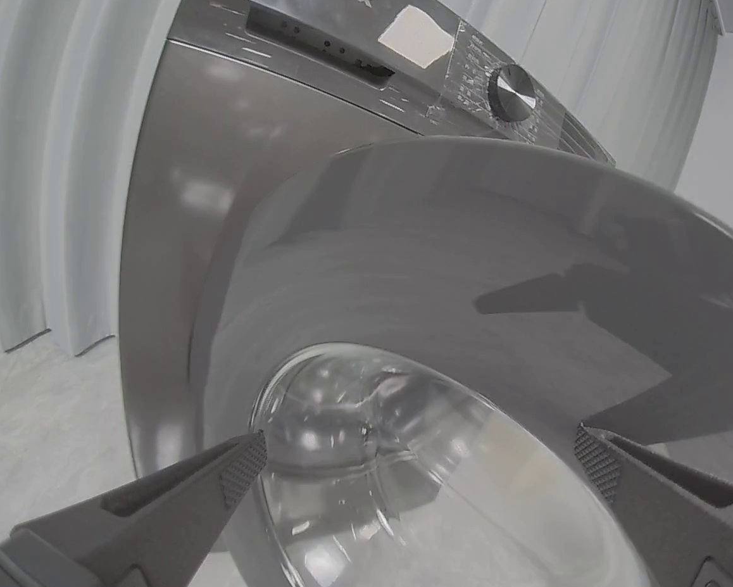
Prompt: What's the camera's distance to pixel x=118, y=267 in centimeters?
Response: 23

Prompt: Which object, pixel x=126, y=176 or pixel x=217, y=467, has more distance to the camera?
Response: pixel x=126, y=176

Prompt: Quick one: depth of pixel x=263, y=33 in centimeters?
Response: 19

